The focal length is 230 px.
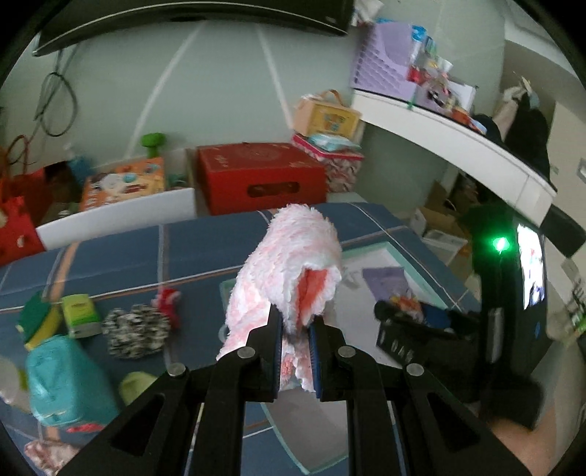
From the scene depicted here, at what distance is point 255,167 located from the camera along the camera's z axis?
512 mm

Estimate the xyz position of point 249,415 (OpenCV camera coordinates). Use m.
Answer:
(-0.041, 0.159, 0.175)

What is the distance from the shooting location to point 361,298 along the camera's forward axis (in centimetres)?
30.9

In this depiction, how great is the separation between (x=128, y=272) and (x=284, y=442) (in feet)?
0.982

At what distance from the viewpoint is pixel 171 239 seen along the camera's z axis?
34.2 centimetres

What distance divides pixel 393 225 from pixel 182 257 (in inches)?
17.55

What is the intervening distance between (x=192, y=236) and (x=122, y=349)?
227mm

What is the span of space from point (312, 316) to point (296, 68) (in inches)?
31.34

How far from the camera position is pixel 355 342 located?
25.4 centimetres

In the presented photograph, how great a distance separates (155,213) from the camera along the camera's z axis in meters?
0.388

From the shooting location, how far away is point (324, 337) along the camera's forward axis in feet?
0.287

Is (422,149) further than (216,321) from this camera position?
Yes

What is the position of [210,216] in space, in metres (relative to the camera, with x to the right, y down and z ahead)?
(-0.157, -0.067, 0.410)

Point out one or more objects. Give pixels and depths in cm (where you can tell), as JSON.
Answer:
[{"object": "green pack", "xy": [79, 315]}, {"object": "blue plaid bed", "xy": [110, 256], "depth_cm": 28.3}, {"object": "small red toy", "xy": [169, 298], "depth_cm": 23.3}, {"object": "sponge", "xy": [37, 322]}, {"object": "teal bag", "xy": [66, 381]}, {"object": "red box", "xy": [260, 176], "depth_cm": 52.2}]

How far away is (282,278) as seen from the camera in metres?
0.101

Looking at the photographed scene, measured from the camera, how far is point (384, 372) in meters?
0.070

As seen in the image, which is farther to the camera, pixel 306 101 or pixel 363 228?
pixel 306 101

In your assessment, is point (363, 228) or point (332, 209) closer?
point (363, 228)
